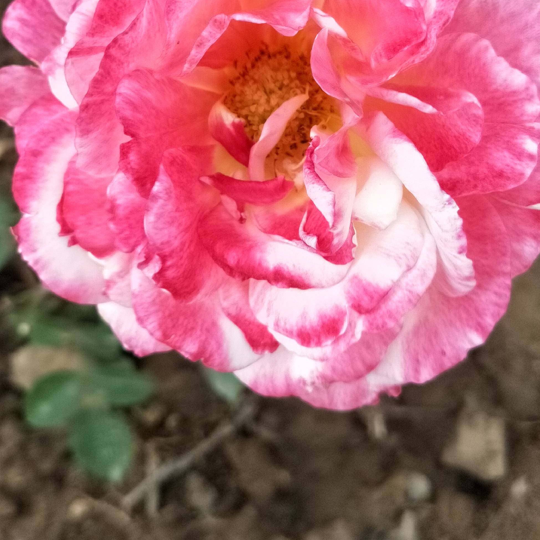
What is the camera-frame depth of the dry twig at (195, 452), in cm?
37.2
